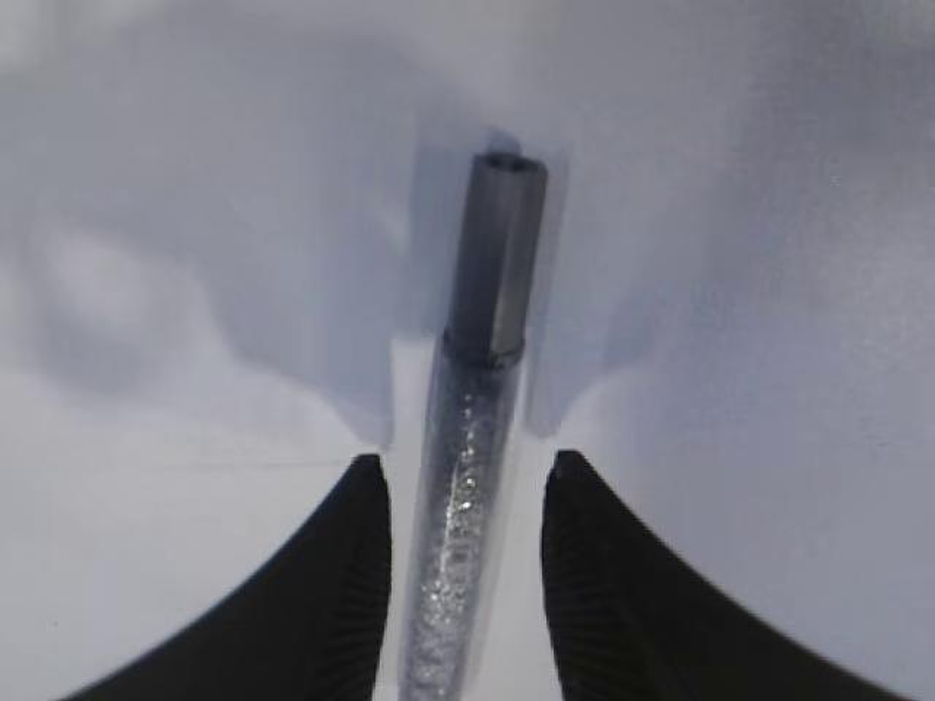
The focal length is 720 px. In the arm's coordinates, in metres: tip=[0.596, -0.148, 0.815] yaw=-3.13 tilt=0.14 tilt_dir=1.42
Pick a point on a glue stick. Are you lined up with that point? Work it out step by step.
Glue stick: at (465, 542)
Spot straight below the gripper: (463, 446)
Error right in the picture: about 0.001 m
Error up in the picture: about -0.023 m
Picture right, in the arm's axes = (cos(yaw), sin(yaw)) = (cos(-3.13), sin(-3.13)) = (-1.000, -0.012)
Picture up, in the arm's axes = (-sin(yaw), cos(yaw)) = (0.012, -1.000)
Move = error right * picture right + error up * picture up = 0.001 * (-1.000, -0.012) + (-0.023) * (0.012, -1.000) = (-0.001, 0.023) m
Target = tip + move = (0.596, -0.148) + (-0.001, 0.023) = (0.595, -0.125) m
Distance to move = sqrt((-0.001)^2 + 0.023^2) = 0.023 m
Lined up (within 0.02 m)? 0.023 >= 0.02, so no
